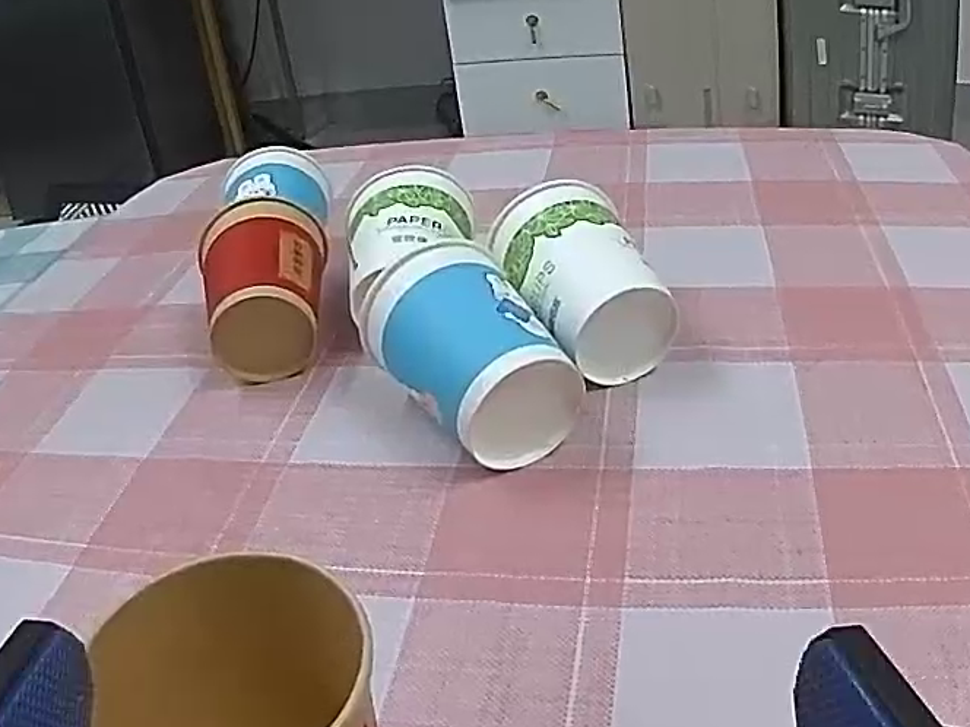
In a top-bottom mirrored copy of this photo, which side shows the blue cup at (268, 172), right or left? Left
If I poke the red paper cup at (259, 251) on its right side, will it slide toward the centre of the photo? No
